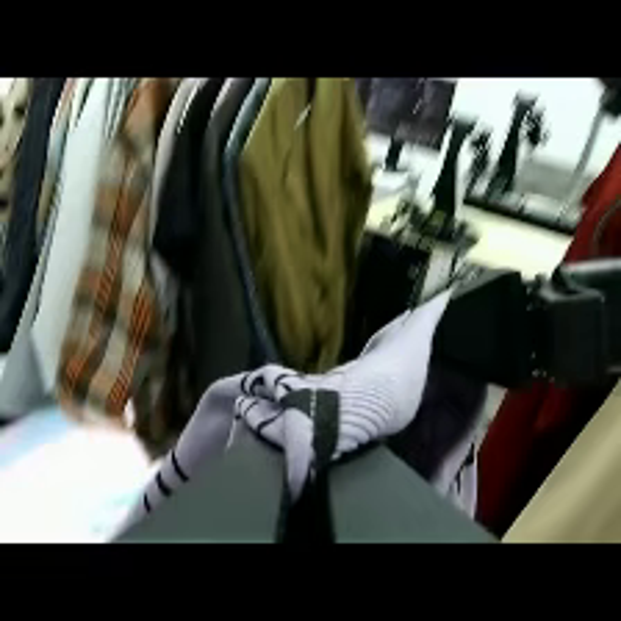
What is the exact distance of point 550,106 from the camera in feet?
9.945

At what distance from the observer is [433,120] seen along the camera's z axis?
9.294ft
